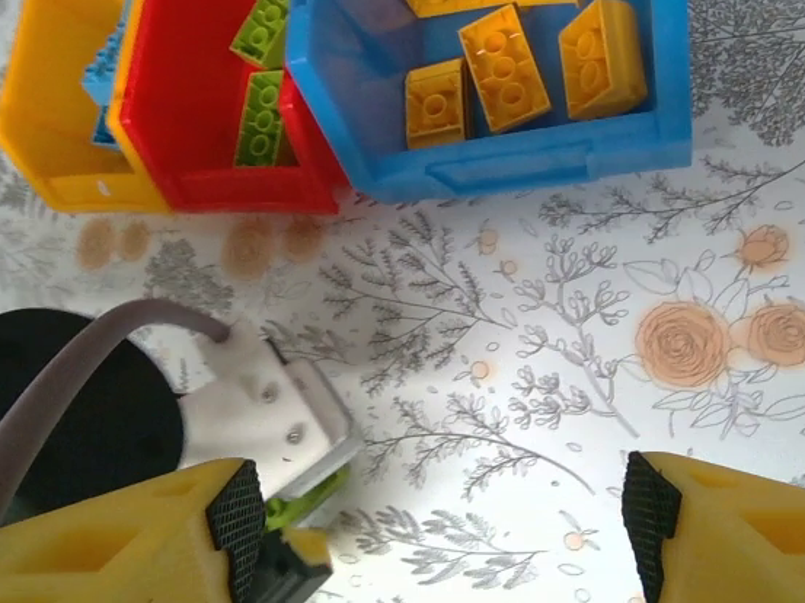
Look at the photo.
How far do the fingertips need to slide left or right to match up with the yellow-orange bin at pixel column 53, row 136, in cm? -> 26.1 cm left.
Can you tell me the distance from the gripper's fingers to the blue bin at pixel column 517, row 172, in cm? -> 18.8 cm.
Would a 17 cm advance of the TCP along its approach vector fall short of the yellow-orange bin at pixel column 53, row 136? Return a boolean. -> True
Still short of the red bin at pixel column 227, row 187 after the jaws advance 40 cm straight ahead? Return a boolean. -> False
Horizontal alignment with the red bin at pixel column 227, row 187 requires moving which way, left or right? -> Left.
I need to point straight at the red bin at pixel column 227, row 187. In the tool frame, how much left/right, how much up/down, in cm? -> 12.0 cm left and 2.7 cm down.
